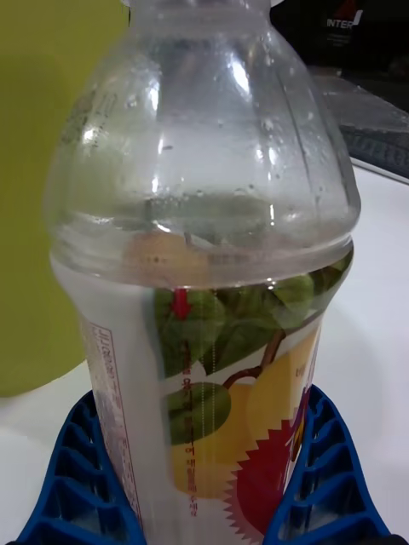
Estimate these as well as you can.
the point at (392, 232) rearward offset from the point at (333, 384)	17.4 cm.
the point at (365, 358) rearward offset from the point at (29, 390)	3.8 cm.
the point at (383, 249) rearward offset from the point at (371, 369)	13.4 cm.
